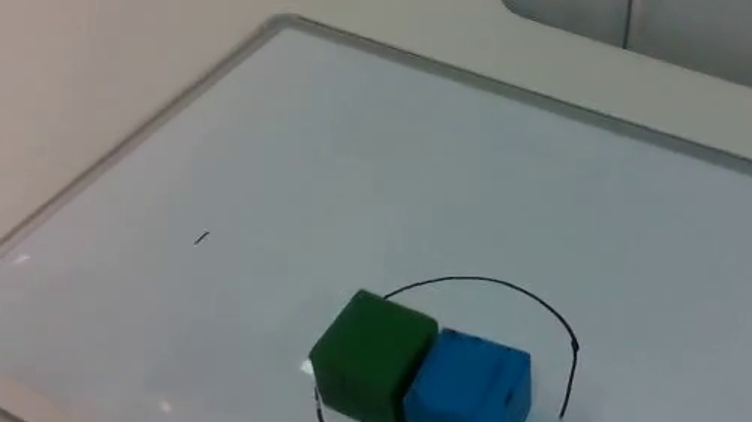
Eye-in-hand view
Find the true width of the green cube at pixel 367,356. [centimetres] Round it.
5 cm

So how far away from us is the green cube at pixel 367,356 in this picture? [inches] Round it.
18 in

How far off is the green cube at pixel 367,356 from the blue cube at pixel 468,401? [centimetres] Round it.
6 cm

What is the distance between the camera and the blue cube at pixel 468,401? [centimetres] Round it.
45 cm

